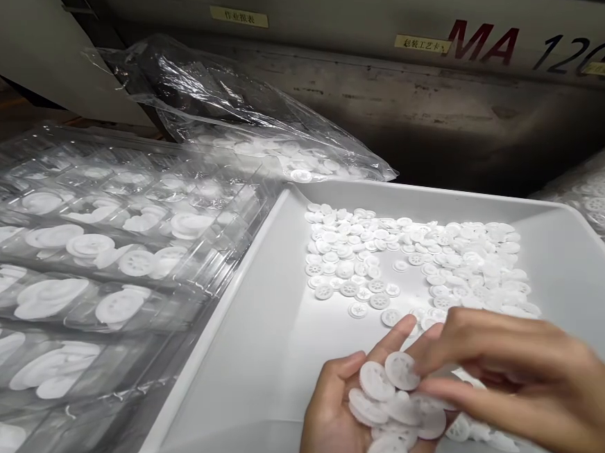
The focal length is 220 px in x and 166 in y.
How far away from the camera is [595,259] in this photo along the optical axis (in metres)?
0.23

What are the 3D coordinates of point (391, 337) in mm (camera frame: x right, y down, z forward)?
(70, 117, 167)

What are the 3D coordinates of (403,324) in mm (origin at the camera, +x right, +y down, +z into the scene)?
(83, 108, 172)

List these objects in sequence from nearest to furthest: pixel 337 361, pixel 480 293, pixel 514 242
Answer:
pixel 337 361
pixel 480 293
pixel 514 242

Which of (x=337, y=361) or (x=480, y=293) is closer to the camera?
(x=337, y=361)

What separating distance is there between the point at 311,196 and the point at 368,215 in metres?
0.11

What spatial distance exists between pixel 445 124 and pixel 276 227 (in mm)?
383

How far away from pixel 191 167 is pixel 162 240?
0.14 m

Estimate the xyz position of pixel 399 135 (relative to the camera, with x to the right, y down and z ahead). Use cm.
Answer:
(19.6, -24.6, 41.7)

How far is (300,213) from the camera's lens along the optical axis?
38.4 centimetres

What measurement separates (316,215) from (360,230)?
84 mm

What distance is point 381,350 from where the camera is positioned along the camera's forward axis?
163mm

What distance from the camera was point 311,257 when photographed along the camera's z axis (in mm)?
352

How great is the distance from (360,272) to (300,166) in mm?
235

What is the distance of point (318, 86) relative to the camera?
1.201 feet

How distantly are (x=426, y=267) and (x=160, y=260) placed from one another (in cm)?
33.9

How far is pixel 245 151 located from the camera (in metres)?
0.35

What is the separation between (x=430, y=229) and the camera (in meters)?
0.37

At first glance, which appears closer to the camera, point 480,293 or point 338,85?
point 480,293

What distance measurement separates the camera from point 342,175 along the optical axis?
14.09 inches

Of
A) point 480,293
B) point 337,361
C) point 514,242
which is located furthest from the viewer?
point 514,242

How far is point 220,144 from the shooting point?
1.171 ft
